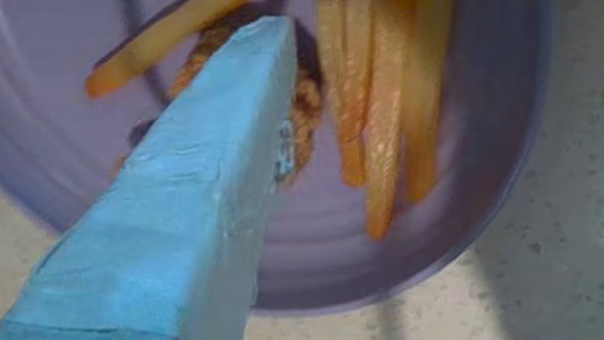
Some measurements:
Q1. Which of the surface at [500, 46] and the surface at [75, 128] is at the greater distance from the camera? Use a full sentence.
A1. Between the surface at [500, 46] and the surface at [75, 128], the greater distance from the camera belongs to the surface at [75, 128].

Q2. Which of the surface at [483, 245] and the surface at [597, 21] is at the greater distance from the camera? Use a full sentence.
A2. Between the surface at [483, 245] and the surface at [597, 21], the greater distance from the camera belongs to the surface at [483, 245].

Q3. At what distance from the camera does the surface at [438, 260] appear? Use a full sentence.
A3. The image puts the surface at [438, 260] at a depth of 20.8 centimetres.

